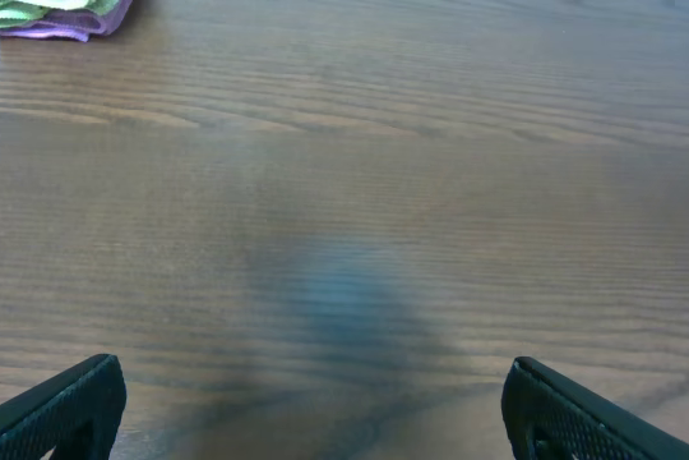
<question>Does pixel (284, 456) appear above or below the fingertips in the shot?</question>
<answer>Pixel (284, 456) appears below the fingertips in the shot.</answer>
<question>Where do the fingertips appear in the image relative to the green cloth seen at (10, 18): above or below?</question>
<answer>In the image, the fingertips are below the green cloth seen at (10, 18).</answer>
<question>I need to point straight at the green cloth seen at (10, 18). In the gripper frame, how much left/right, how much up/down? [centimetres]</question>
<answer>The in-plane displacement from the gripper axis to the green cloth seen at (10, 18) amounts to 22.9 cm to the left and 8.0 cm up.</answer>
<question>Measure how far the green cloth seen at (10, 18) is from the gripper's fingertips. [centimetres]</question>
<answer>Measured at the fingertips, my distance to the green cloth seen at (10, 18) is 37.1 cm.</answer>
